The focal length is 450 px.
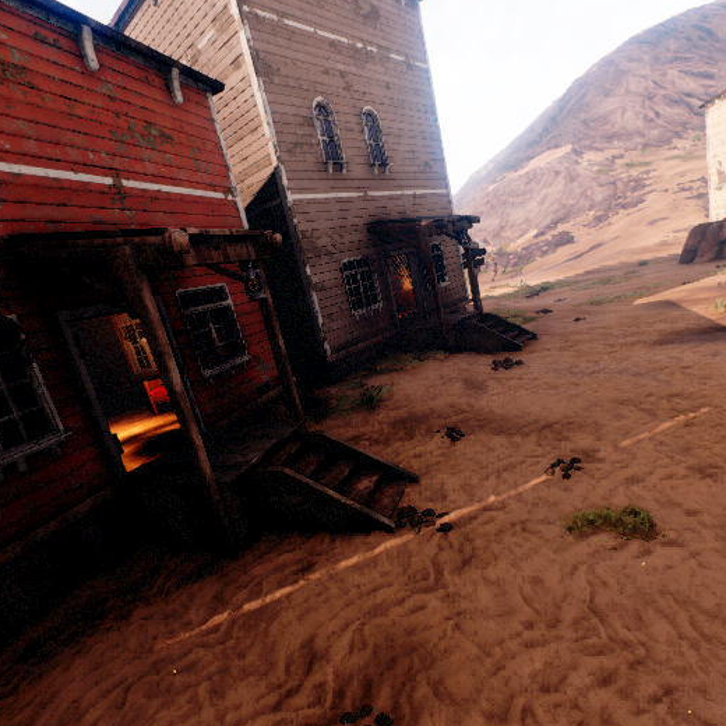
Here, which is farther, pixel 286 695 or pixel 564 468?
pixel 564 468

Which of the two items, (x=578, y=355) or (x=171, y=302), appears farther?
(x=578, y=355)

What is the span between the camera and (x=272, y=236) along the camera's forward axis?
6097 millimetres

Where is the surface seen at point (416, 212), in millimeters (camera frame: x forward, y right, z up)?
(15268, 1751, 4894)

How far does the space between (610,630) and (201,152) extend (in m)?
9.45

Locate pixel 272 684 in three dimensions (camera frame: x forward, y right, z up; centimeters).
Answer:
(320, -69, -245)

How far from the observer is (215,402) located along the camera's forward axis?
25.9 ft

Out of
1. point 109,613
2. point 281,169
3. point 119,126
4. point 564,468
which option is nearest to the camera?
point 109,613

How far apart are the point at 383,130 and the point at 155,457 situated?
1192 centimetres

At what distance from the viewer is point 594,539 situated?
157 inches

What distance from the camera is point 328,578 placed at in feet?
14.1

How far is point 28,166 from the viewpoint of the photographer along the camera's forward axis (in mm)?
5534

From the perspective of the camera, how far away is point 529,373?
9.73 m

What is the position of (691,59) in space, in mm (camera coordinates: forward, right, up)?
(57661, 39145, 35932)

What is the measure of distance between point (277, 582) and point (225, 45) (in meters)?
11.9

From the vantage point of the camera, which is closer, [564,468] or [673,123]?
[564,468]

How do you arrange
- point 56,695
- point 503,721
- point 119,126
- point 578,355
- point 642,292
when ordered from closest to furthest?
point 503,721 < point 56,695 < point 119,126 < point 578,355 < point 642,292

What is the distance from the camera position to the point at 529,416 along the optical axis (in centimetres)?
731

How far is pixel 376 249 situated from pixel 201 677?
11863 mm

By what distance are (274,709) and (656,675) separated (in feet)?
8.32

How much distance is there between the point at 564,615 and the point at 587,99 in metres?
71.9

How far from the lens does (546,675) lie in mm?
2852

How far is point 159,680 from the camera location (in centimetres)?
346
